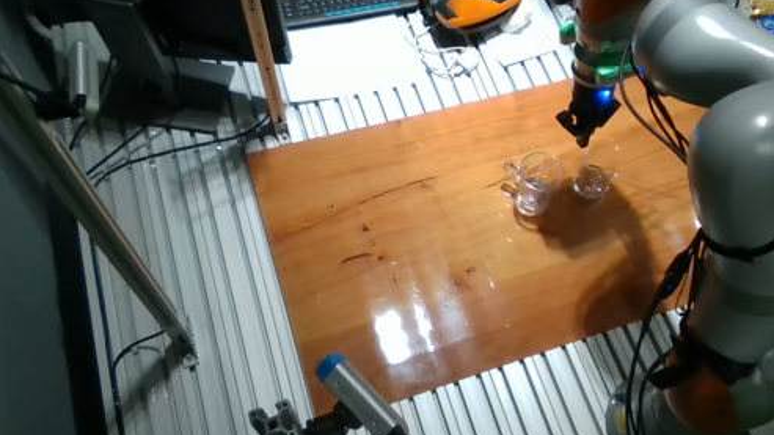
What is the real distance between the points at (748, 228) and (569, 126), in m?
0.521
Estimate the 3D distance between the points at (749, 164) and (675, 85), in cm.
18.8
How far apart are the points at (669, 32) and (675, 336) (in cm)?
41.0
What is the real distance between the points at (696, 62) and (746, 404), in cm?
45.1
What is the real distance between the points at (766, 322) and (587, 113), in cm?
51.6
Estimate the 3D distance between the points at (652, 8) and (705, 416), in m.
0.544
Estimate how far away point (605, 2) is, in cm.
104.6
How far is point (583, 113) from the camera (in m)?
1.267
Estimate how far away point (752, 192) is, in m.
0.771
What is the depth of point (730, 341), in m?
0.911
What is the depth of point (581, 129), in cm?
129.8
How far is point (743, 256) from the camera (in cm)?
84.1
